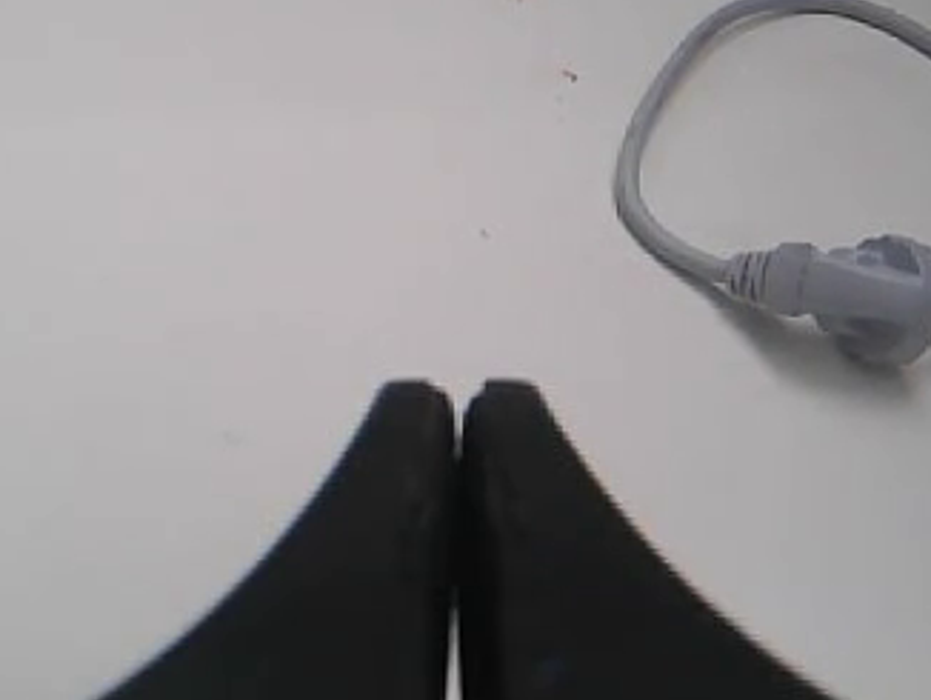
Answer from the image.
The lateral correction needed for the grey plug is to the right.
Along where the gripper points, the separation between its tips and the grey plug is 8.7 inches.
